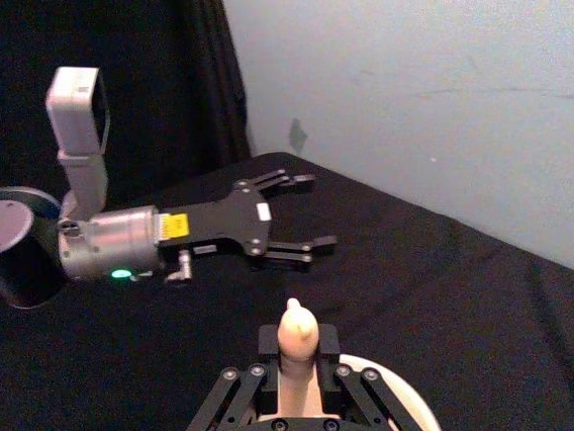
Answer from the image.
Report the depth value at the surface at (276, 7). 69.3 centimetres
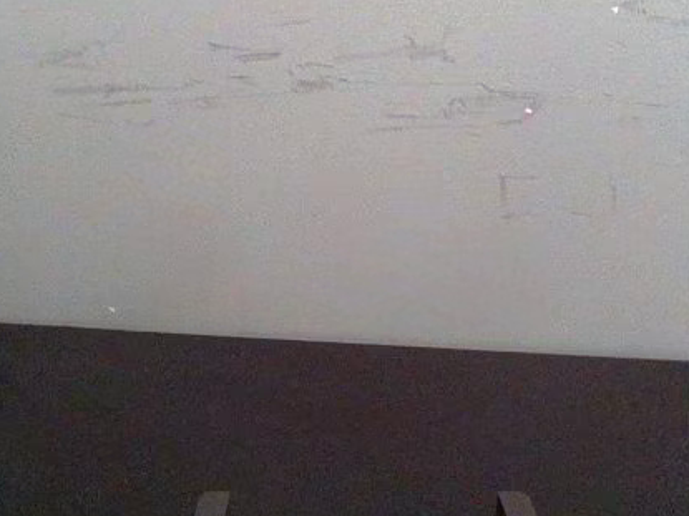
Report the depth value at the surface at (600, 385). 39.0 centimetres
